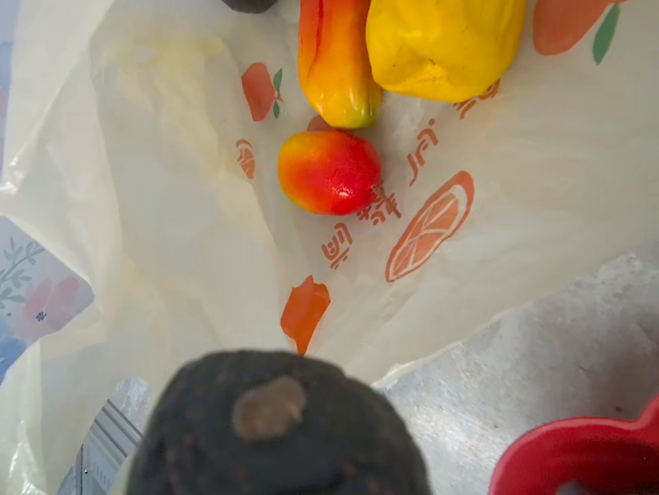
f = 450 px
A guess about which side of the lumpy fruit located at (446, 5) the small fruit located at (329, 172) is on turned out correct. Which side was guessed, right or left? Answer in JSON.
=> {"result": "left"}
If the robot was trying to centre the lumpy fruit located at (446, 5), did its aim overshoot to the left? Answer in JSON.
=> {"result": "yes"}
